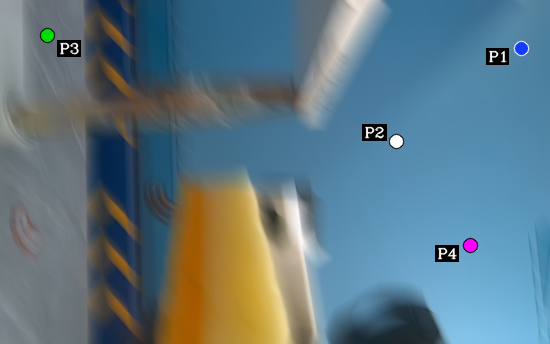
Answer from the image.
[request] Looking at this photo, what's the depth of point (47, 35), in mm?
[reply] 578 millimeters.
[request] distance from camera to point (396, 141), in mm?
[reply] 799 millimeters.
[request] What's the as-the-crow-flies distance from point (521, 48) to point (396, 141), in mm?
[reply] It comes to 256 millimeters.
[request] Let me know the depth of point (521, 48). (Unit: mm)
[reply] 822 millimeters, roughly.
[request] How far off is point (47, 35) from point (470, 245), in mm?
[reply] That's roughly 742 millimeters.
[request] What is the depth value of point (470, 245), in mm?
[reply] Close to 781 millimeters.
